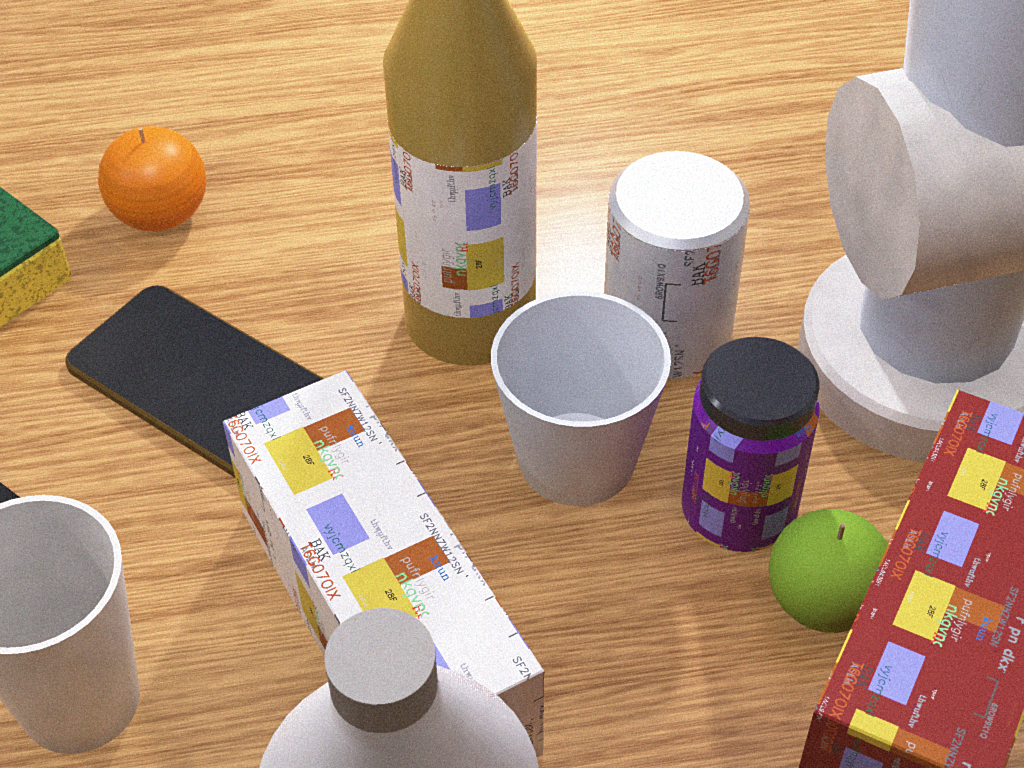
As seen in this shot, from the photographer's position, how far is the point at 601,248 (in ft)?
3.207

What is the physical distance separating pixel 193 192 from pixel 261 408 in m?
0.218

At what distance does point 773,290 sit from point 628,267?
13.7 cm

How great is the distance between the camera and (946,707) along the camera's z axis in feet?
1.801

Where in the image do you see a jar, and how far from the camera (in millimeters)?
(749,442), 765 millimeters

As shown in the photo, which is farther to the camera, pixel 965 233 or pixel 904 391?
pixel 904 391

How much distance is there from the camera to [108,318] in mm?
933

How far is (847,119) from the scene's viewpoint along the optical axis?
2.625 ft

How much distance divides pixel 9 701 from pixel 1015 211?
1.664ft

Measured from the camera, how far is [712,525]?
2.688 feet

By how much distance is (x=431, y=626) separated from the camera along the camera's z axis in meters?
0.717

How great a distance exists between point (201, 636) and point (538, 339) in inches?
8.98

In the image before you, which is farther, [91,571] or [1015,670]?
[91,571]

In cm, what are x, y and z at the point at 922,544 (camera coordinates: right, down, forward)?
(15.0, 5.8, 59.2)

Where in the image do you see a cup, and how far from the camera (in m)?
(46, 600), 0.766 m

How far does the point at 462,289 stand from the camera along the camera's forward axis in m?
0.870

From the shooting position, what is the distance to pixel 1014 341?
0.868 m

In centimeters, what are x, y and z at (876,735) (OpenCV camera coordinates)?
(12.2, 11.7, 54.2)

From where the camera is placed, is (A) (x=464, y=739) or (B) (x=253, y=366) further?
(B) (x=253, y=366)
